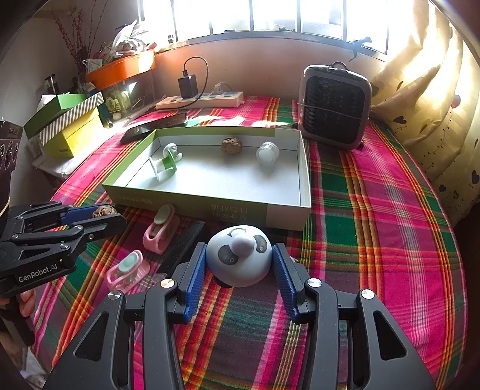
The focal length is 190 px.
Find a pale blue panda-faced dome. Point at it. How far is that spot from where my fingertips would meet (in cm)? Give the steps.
Where the fingertips would meet: at (240, 252), depth ≈ 12.9 cm
Pale blue panda-faced dome: at (238, 264), depth ≈ 10.4 cm
Forward = object depth − fingertip depth = 10.4 − 12.9 = -2.5 cm
Right of the fingertips ≈ -0.1 cm
Down from the fingertips ≈ 0.1 cm
Distance = √(forward² + right² + down²) = √((-2.5)² + (-0.1)² + 0.1²) = 2.5 cm
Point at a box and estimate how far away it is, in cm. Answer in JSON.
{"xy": [179, 201], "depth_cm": 17.0}
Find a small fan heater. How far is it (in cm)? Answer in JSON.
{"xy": [334, 105], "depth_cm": 22.2}
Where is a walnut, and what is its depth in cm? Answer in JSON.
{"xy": [103, 210], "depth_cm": 13.7}
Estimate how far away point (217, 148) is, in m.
0.278
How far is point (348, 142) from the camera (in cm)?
24.5
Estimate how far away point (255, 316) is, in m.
0.122
